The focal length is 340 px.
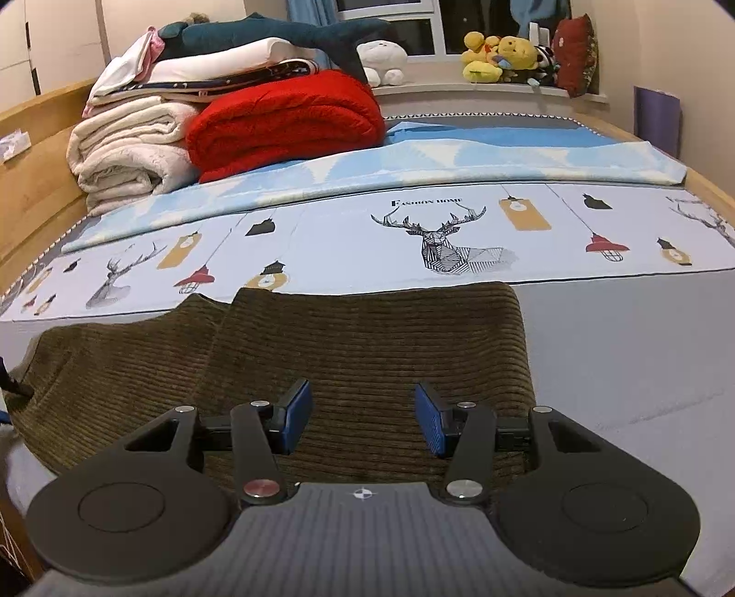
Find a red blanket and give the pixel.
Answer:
(285, 124)

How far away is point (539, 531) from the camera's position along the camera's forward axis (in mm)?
43

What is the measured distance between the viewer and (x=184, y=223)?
0.717 metres

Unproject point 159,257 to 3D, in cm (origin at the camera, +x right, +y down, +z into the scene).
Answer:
(-41.6, -10.4, 60.1)

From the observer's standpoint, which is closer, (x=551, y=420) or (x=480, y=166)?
(x=551, y=420)

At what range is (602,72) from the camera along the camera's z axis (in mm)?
944

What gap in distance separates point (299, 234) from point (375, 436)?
0.409 m

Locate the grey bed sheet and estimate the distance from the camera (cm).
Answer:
(634, 349), 26.9 cm

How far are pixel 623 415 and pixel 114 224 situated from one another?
48.79 inches

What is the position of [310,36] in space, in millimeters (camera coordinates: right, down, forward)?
(-176, -869, 834)

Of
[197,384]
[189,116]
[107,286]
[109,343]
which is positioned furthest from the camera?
[189,116]

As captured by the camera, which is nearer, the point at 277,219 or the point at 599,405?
the point at 599,405

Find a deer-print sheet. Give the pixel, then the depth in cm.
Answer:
(437, 234), 49.2 cm

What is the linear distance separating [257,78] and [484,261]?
90.7 cm

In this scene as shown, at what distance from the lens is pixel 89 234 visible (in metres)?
0.857

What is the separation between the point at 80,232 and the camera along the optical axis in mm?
926

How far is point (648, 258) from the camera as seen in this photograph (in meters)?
0.374

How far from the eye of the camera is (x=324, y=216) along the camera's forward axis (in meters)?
0.600

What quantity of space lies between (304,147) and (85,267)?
69.2 cm

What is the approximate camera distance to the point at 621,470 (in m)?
0.052
